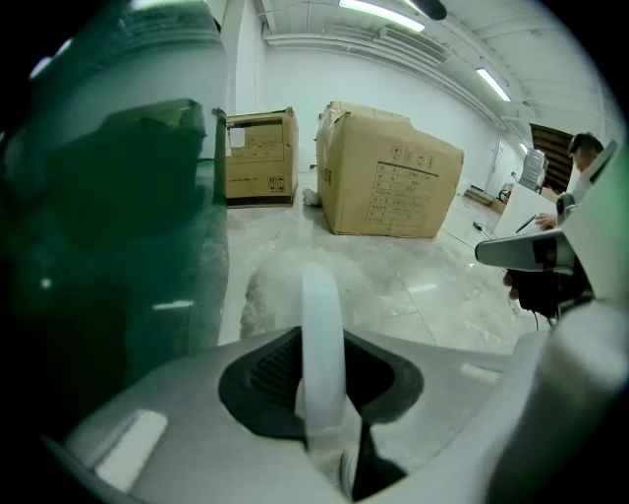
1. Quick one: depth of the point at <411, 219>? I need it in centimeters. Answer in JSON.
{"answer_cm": 57.0}
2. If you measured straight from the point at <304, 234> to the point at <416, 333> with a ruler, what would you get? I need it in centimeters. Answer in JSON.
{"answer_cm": 50.7}
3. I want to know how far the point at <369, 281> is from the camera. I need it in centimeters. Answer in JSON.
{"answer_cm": 41.9}
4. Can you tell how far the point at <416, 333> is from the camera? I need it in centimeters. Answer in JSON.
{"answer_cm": 28.6}
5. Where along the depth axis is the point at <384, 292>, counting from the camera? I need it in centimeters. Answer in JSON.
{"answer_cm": 38.3}
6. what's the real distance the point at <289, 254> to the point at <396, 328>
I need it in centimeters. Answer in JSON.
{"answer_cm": 38.1}
